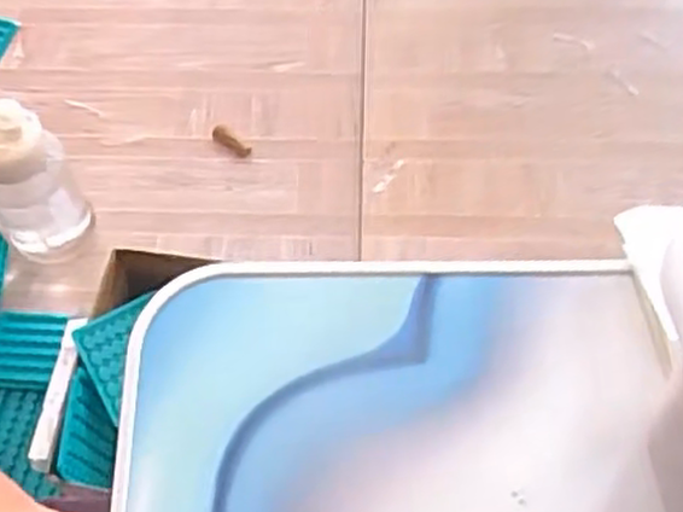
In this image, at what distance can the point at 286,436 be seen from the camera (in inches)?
12.77

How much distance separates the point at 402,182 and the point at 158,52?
34.4 centimetres

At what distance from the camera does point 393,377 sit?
341 millimetres

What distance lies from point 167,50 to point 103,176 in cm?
18.9

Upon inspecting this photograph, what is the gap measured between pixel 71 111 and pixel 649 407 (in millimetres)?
862

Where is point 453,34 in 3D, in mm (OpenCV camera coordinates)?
(138, -275, 1101)

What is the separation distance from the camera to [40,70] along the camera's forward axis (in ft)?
3.478

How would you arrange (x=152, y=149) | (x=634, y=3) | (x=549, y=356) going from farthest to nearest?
(x=634, y=3) → (x=152, y=149) → (x=549, y=356)

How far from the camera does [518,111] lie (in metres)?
1.043

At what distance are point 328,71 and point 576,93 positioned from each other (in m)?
0.295

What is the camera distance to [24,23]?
1.113 m

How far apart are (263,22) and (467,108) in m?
0.280

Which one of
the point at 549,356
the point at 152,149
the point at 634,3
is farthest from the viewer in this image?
the point at 634,3

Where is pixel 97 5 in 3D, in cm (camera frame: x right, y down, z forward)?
(-31.5, -32.2, 111.6)

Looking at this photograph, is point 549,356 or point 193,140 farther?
point 193,140

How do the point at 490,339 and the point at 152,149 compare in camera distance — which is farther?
the point at 152,149

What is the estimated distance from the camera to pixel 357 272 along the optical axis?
36.6 cm

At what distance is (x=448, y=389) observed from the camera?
337 millimetres

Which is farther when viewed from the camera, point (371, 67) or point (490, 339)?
point (371, 67)

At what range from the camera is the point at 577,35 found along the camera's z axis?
1097mm

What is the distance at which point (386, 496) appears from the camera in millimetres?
321

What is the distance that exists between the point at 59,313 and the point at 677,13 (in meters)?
0.815

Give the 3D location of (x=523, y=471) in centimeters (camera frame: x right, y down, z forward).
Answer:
(6.7, 8.0, 32.5)
